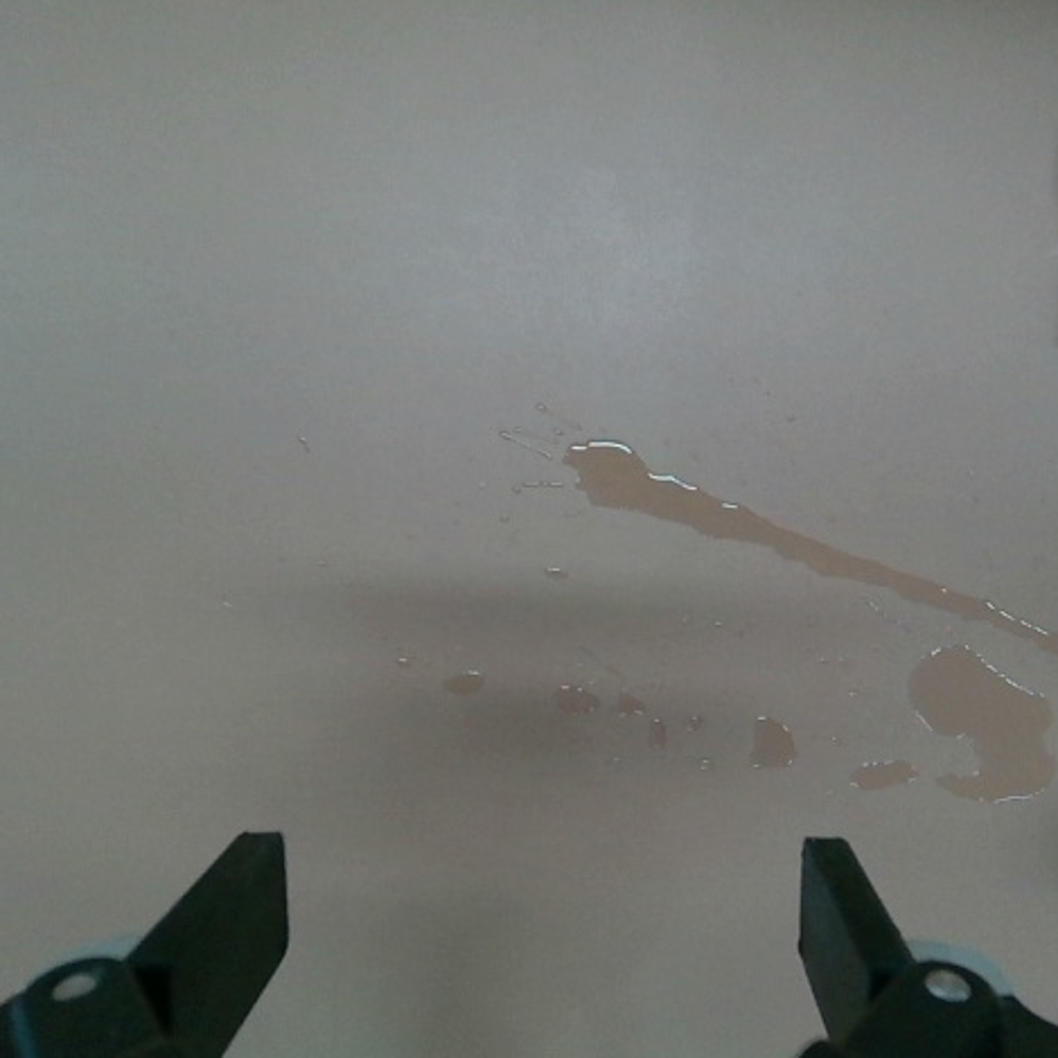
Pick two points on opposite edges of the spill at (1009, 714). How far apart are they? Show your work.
True size ≈ 6.9 cm
Opposite edges: (949, 735), (1047, 702)
Size in the image = √((1047 - 949)² + (735 - 702)²) = 103 px
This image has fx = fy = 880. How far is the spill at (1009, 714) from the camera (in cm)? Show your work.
Distance = focal length × true size / size in the image = 880 × 6.9 / 103 = 59.0 cm
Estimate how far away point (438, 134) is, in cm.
52.8
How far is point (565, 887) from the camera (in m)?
0.60
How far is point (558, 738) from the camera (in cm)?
58.4
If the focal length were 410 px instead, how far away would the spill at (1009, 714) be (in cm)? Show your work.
Distance = focal length × true size / size in the image = 410 × 6.9 / 103 = 27.5 cm
